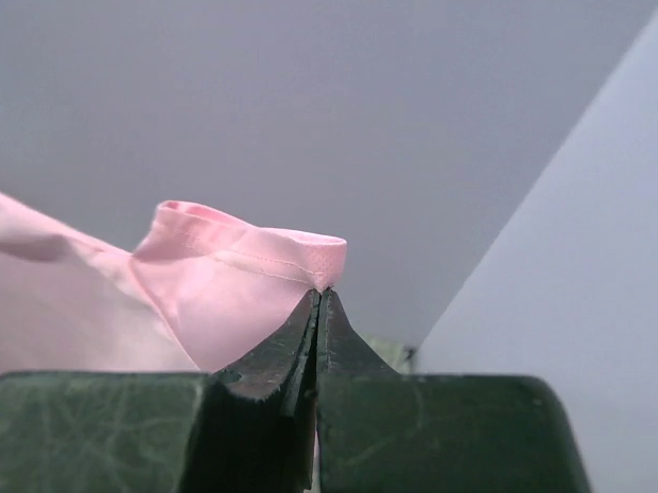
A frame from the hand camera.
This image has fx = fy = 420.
camera range to the point at (196, 170): 25.9 in
camera range to the point at (163, 195): 27.8 in
camera range to the point at (87, 118): 24.4 in
camera range to the point at (173, 400): 1.3 in
camera range to the point at (453, 173): 23.5 in
camera range to the point at (585, 12): 17.2 in
